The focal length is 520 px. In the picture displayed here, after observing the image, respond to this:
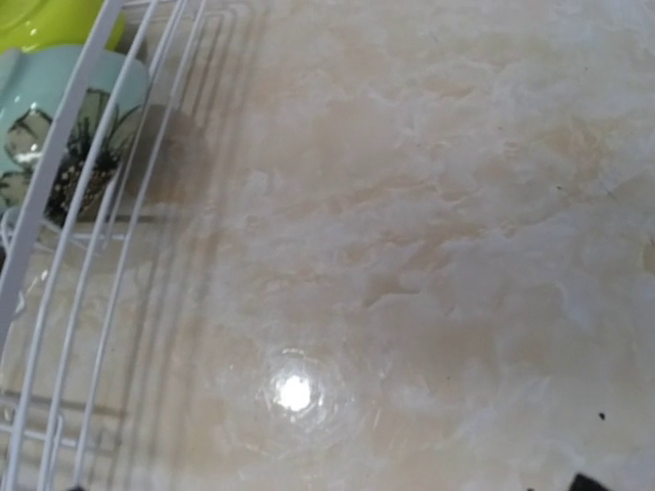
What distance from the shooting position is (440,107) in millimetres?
296

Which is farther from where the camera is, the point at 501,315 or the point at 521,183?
the point at 521,183

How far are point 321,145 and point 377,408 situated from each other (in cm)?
15.0

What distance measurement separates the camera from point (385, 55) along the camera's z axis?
319 mm

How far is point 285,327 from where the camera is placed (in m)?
0.26

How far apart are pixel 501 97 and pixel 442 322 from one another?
14.1 centimetres

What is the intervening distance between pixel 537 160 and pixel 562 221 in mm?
39

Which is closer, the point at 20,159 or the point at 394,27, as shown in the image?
the point at 20,159

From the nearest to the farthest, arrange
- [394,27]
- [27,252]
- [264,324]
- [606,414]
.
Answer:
[27,252], [606,414], [264,324], [394,27]

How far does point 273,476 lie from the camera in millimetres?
232

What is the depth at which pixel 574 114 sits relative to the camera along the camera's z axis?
0.28 m

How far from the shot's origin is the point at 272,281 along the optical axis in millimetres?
271

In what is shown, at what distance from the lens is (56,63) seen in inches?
9.23

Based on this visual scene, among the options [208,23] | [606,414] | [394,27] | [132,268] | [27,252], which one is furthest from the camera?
[208,23]

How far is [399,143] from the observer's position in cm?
29.1

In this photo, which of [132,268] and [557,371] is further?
[132,268]

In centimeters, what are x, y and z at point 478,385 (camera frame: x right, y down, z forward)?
(7.2, 6.4, 23.2)

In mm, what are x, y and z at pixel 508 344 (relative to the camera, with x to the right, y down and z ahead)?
(88, 46, 237)

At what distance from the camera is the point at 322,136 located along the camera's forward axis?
0.30m

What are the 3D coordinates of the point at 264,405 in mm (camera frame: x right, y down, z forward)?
(-28, 77, 246)

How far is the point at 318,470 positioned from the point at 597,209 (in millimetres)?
192

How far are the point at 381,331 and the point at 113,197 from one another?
18.2 centimetres

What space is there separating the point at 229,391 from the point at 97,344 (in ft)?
0.28
